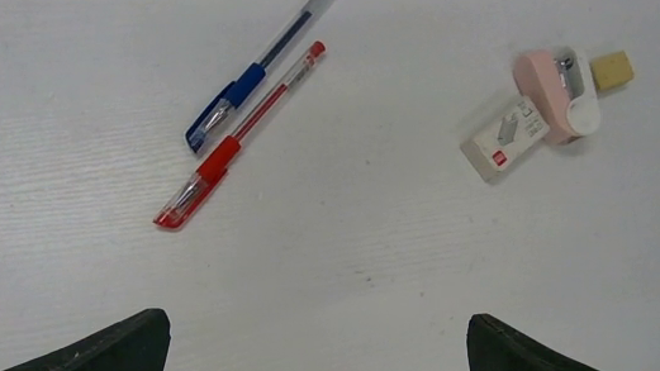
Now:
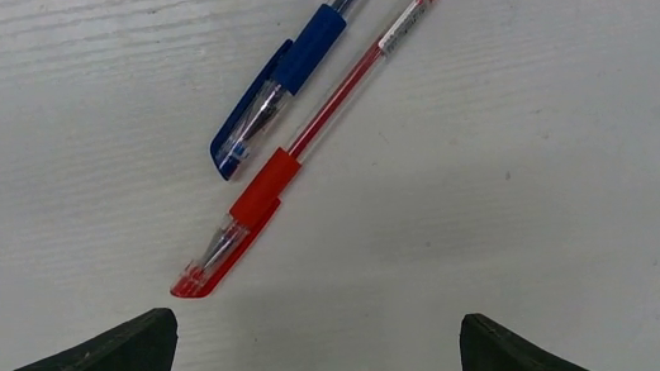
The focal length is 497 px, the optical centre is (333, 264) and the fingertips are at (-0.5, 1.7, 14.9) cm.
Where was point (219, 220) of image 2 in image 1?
[188, 178]
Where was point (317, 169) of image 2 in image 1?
[251, 151]
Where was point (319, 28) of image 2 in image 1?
[251, 74]
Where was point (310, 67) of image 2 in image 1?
[246, 94]
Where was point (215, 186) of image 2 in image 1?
[187, 157]
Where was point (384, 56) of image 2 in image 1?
[288, 90]
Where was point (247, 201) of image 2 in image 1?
[207, 166]
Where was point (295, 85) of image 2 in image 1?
[237, 102]
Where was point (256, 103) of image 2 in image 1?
[214, 110]
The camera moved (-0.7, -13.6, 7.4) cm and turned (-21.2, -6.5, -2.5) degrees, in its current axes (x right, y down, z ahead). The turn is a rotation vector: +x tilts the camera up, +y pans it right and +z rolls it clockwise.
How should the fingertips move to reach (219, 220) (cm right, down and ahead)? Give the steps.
Match in image 1: (188, 178)
Lens distortion: small
With the camera's turn undone = (188, 178) rotated by (21.2, 6.5, 2.5) degrees = (240, -35)
Disparity in y = -35 − 220 = -255 px
Pixels from centre = -35 − 264 = -299 px
Depth = (focal length × move down − pixels from centre × move ahead) / disparity = (497 × (-13.6) − (-299) × 7.4) / (-255) = (-6759.2 − (-2212.6)) / (-255) = -4546.6 / (-255) = 17.8 cm
Right of the camera = (x − centre x) × depth / focal length = (219 − 333) × 17.8 / 497 = -4.1 cm
Down from the camera = (y − centre y) × depth / focal length = (220 − 264) × 17.8 / 497 = -1.6 cm
Offset = (right, down, depth) − fingertips = (-4.1, -1.6, 17.8) − (-0.5, 1.7, 14.9) = (-3.6, -3.3, 2.9) cm
Between the fingers? no
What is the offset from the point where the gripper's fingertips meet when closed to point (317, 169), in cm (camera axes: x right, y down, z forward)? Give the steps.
Match in image 1: (251, 151)
Lens distortion: small
With the camera's turn undone = (251, 151) rotated by (21.2, 6.5, 2.5) degrees = (310, -71)
Disparity in y = -71 − 169 = -240 px
Pixels from centre = -71 − 264 = -335 px
Depth = (focal length × move down − pixels from centre × move ahead) / disparity = (497 × (-13.6) − (-335) × 7.4) / (-240) = (-6759.2 − (-2479)) / (-240) = -4280.2 / (-240) = 17.8 cm
Right of the camera = (x − centre x) × depth / focal length = (317 − 333) × 17.8 / 497 = -0.6 cm
Down from the camera = (y − centre y) × depth / focal length = (169 − 264) × 17.8 / 497 = -3.4 cm
Offset = (right, down, depth) − fingertips = (-0.6, -3.4, 17.8) − (-0.5, 1.7, 14.9) = (-0.1, -5.1, 2.9) cm
Between the fingers? no
